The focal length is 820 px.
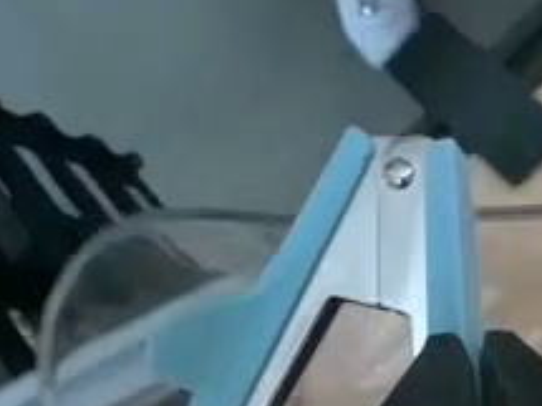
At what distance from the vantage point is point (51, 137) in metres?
0.45

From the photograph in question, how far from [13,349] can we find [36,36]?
118.6 centimetres

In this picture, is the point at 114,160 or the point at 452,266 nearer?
the point at 452,266

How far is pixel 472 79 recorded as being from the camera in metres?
0.25

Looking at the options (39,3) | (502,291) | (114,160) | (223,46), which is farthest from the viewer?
(39,3)

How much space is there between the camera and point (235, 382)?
126 millimetres

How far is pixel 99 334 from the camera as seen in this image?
0.725 ft

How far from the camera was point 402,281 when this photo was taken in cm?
11.8

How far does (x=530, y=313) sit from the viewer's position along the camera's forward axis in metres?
0.24

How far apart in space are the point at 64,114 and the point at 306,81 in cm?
41.9

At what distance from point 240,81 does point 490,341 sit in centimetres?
115.1

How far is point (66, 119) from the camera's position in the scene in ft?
4.47

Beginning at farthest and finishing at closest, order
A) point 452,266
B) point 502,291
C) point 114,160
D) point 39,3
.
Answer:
point 39,3, point 114,160, point 502,291, point 452,266

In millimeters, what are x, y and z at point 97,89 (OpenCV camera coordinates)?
(-265, -177, 1342)

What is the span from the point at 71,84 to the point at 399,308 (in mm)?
1307

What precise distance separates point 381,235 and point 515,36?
6.17 inches

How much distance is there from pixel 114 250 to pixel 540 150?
0.430ft

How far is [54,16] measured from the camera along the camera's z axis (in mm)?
1401

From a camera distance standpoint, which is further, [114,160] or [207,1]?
[207,1]

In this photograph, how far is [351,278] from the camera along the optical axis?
0.12 metres

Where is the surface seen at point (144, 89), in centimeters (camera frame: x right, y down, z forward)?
(-18.7, -17.3, 130.4)

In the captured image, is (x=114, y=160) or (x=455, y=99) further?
(x=114, y=160)

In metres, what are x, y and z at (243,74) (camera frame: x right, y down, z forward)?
(-0.035, -0.188, 1.231)
